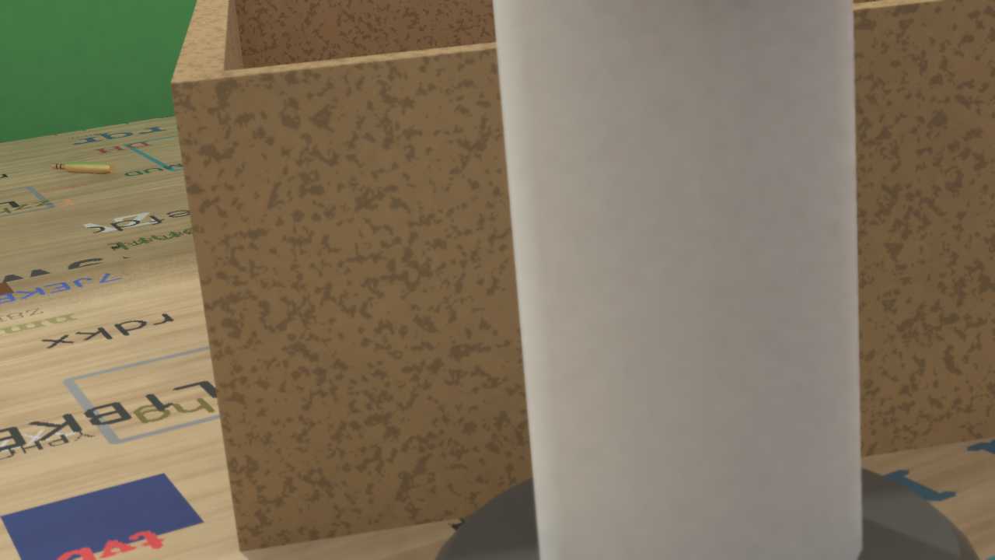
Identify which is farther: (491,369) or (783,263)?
(491,369)

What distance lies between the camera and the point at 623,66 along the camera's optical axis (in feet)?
0.743

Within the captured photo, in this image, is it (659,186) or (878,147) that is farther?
(878,147)

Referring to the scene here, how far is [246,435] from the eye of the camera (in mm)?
366

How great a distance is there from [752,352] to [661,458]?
0.023 meters

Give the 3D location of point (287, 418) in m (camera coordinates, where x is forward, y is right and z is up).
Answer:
(0.366, -0.053, -0.034)

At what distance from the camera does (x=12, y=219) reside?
0.777m

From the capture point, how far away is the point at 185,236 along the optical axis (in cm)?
70.6

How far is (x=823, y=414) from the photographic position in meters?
0.249

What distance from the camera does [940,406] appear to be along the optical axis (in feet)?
1.301

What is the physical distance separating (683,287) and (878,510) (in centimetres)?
8.2

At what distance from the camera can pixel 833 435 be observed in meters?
0.252

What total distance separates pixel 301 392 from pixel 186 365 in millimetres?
166

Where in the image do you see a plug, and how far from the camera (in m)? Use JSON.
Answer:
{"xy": [85, 167], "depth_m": 0.879}

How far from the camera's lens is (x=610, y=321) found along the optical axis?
24.0cm

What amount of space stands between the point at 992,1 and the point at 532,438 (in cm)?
18.5

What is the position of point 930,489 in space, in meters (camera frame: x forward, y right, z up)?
(0.374, 0.111, -0.053)
